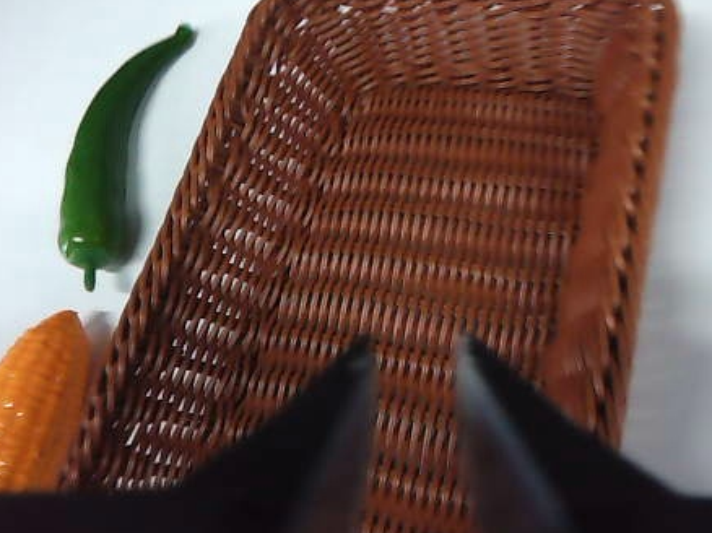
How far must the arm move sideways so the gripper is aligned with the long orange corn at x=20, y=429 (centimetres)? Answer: Left: 16.2 cm.
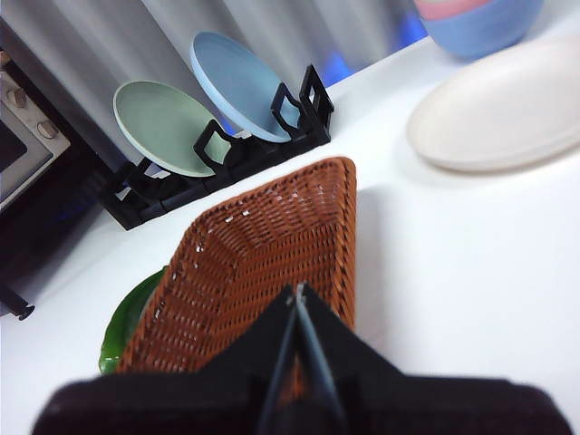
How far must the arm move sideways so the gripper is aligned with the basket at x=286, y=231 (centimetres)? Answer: Left: 1.1 cm.
